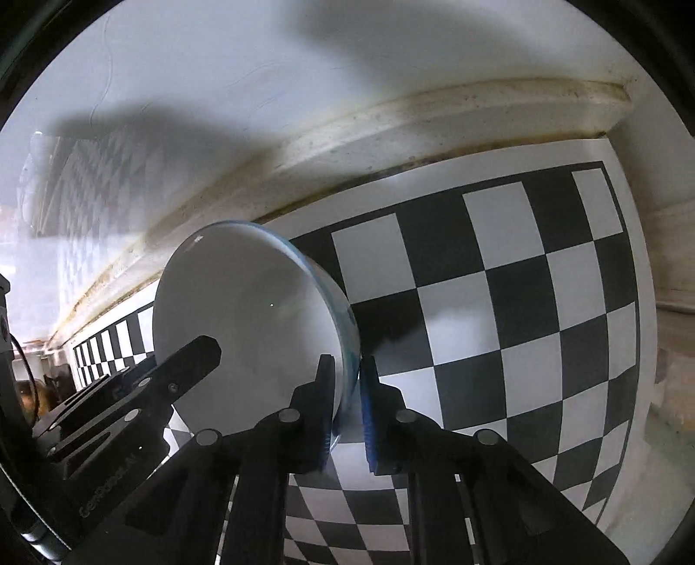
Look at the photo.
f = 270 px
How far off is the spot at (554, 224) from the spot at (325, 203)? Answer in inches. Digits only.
5.4
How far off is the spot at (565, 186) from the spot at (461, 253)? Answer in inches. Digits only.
3.3
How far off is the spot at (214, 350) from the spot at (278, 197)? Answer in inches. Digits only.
3.6
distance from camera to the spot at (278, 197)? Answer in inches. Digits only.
5.7
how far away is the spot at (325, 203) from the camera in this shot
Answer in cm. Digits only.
15.4
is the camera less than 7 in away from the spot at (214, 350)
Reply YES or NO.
YES
